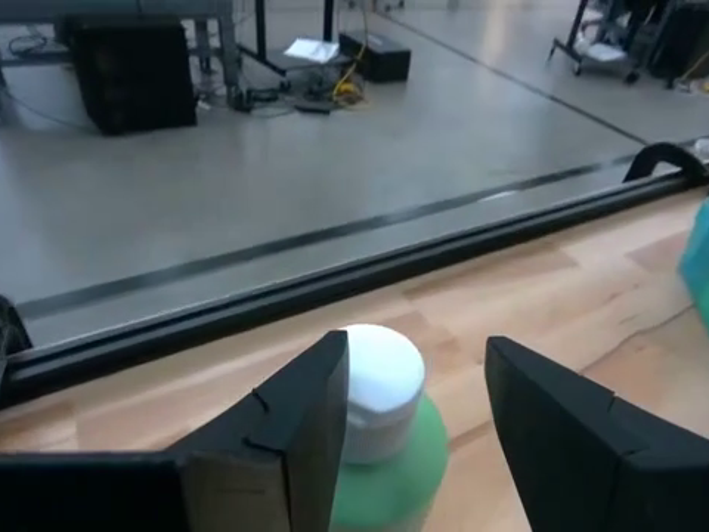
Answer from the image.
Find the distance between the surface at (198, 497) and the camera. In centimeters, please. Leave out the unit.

3.8

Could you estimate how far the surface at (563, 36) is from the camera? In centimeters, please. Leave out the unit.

299.4

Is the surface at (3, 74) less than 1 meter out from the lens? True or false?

false

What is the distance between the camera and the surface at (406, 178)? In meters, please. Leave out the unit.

1.897

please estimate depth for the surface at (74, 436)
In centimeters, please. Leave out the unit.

24.5

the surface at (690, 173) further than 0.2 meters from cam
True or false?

true

